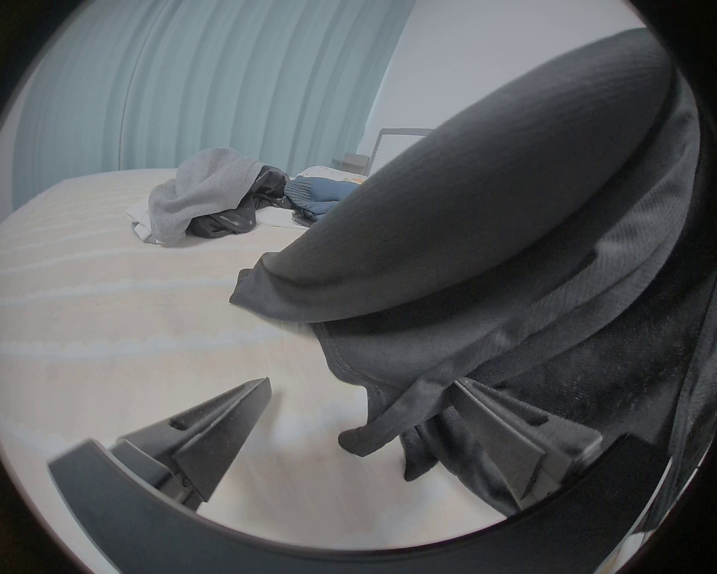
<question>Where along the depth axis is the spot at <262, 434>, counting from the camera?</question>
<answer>Roughly 8.7 cm from the viewpoint.</answer>
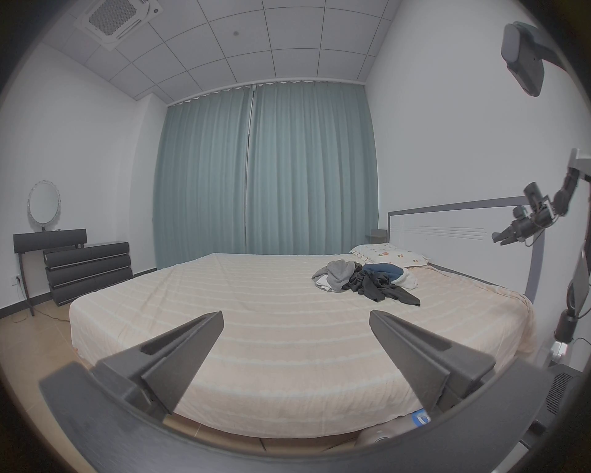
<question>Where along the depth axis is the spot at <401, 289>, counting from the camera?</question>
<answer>Roughly 62.5 cm from the viewpoint.</answer>
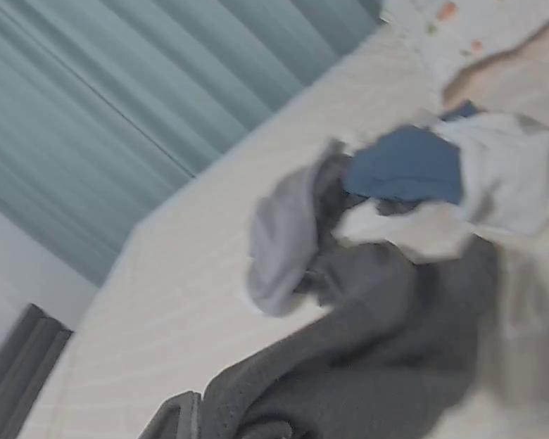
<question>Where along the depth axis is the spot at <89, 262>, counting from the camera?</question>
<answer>Roughly 266.6 cm from the viewpoint.</answer>
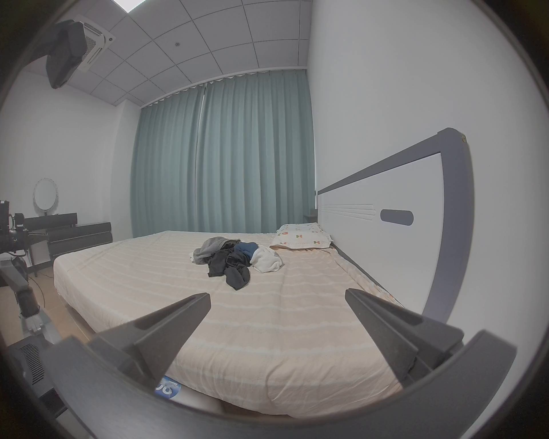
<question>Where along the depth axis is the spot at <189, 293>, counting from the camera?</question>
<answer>Roughly 46.0 cm from the viewpoint.</answer>
